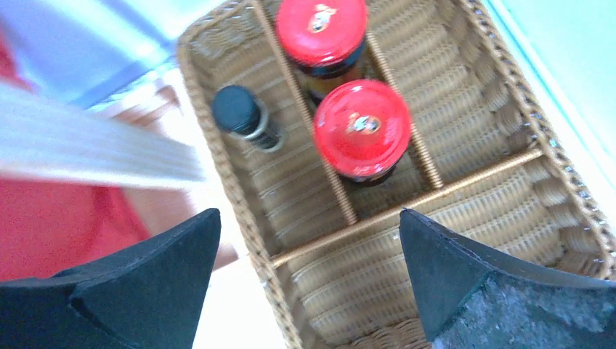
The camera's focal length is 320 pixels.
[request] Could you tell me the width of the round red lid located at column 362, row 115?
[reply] Approx. 7 centimetres.
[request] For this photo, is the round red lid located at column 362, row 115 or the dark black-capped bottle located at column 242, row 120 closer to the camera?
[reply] The round red lid.
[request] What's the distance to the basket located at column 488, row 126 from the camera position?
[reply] Approx. 32 centimetres.
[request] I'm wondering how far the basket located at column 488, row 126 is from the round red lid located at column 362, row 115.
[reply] Approx. 18 centimetres.
